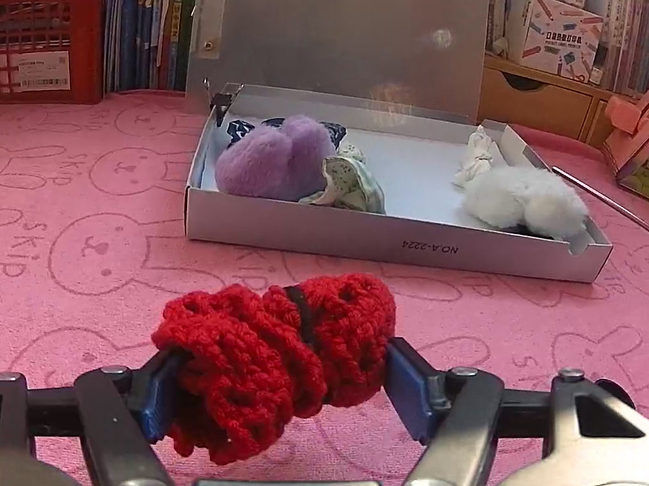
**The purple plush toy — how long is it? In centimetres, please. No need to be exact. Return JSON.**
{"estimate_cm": 6}

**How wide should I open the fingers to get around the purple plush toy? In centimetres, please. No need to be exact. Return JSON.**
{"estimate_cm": 4}

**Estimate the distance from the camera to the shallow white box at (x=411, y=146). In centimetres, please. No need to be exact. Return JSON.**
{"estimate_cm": 46}

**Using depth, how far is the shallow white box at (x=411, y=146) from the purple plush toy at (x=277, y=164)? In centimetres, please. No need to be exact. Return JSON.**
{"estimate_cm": 23}

